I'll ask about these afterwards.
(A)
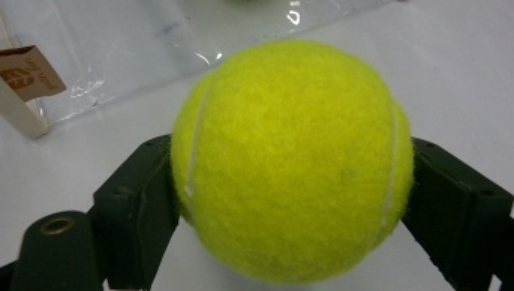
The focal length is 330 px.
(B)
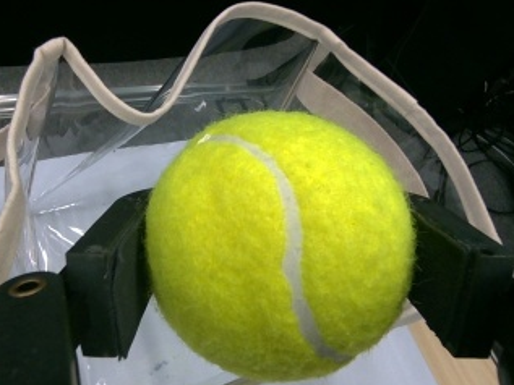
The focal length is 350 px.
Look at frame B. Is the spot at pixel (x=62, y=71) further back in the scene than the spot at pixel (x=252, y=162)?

yep

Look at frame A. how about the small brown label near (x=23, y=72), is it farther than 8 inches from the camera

nope

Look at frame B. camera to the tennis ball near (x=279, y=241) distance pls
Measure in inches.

2.5 inches

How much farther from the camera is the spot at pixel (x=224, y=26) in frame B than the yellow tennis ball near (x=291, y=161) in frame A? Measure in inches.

6.2 inches

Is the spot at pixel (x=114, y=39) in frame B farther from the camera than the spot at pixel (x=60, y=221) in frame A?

yep

